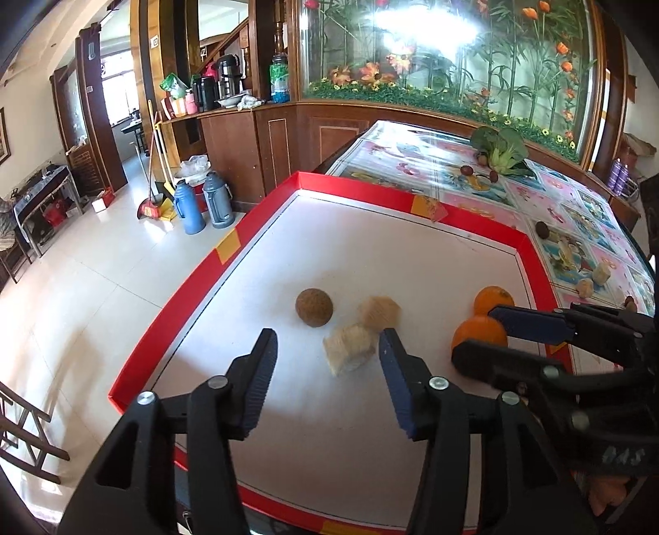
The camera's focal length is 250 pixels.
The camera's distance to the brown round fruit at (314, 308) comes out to 6 inches.
